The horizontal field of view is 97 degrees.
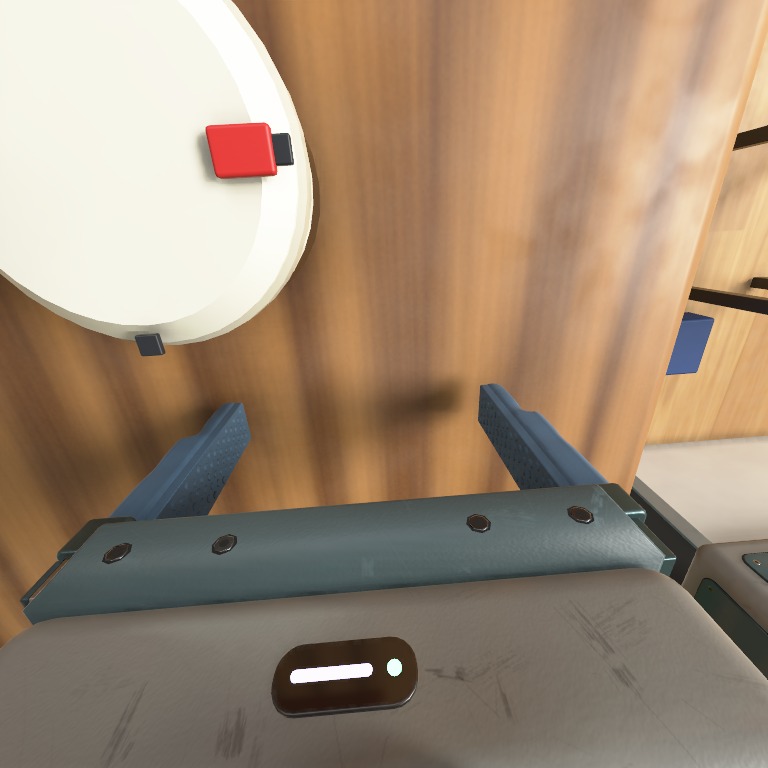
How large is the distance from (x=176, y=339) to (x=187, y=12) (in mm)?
74

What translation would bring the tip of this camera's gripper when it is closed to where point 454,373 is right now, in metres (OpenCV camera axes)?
(0.045, -0.019, 0.008)

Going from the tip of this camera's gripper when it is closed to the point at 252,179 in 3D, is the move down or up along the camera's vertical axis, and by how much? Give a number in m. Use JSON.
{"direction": "up", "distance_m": 0.062}

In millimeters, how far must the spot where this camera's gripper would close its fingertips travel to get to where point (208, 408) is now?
80

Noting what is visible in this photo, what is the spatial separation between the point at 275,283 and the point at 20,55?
6.5 cm

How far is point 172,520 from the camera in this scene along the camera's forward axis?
0.073 meters

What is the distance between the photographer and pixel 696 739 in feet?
0.123

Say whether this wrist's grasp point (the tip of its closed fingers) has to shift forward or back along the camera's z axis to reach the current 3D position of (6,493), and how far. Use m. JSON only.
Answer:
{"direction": "forward", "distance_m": 0.023}

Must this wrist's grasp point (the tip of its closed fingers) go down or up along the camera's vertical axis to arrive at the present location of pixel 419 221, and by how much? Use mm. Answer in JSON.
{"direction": "up", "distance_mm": 82}

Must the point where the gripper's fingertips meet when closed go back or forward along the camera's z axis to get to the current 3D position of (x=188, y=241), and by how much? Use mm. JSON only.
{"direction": "back", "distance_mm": 78}

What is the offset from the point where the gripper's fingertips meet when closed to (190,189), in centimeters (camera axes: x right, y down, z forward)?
(-3.7, -6.0, -8.2)

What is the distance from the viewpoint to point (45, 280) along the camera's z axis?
87 millimetres

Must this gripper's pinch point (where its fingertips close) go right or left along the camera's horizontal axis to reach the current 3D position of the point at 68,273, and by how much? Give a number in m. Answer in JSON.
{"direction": "left", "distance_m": 0.071}

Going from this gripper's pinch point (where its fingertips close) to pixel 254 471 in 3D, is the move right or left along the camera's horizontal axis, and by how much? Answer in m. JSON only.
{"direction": "left", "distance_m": 0.062}

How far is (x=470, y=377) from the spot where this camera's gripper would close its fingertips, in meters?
0.057

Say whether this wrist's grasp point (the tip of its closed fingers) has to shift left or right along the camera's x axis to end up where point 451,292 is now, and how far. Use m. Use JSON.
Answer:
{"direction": "right", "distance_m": 0.041}

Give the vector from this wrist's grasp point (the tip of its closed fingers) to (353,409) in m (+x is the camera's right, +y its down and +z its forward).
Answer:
(-0.006, 0.000, 0.013)

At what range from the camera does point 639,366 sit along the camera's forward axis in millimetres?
175

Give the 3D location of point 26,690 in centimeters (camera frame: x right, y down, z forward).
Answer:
(-4.8, 4.1, 4.5)

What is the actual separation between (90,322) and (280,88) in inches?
3.14
